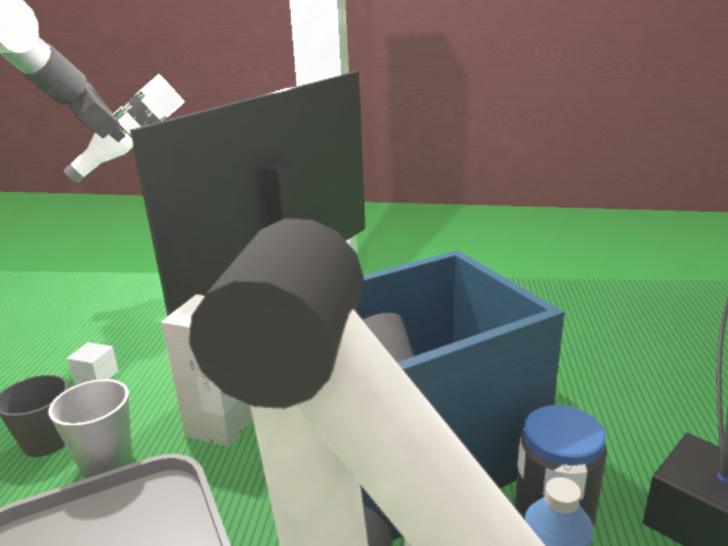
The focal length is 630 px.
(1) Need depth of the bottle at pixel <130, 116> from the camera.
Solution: By my estimate, the bottle at pixel <130, 116> is 1077 millimeters from the camera.
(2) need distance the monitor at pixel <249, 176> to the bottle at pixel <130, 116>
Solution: From the monitor at pixel <249, 176> to the bottle at pixel <130, 116> it is 260 millimeters.
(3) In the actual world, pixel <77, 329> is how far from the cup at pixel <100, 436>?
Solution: In the real scene, pixel <77, 329> and the cup at pixel <100, 436> are separated by 436 millimeters, point to point.
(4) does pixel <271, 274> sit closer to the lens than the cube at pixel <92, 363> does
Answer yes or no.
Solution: Yes.
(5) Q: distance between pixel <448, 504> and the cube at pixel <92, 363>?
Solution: Pixel <448, 504> and the cube at pixel <92, 363> are 749 millimeters apart.
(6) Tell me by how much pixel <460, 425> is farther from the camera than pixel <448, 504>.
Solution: Along the optical axis, pixel <460, 425> is offset behind pixel <448, 504> by 315 millimeters.
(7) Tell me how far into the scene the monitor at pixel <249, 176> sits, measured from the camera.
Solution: The camera is separated from the monitor at pixel <249, 176> by 987 millimeters.
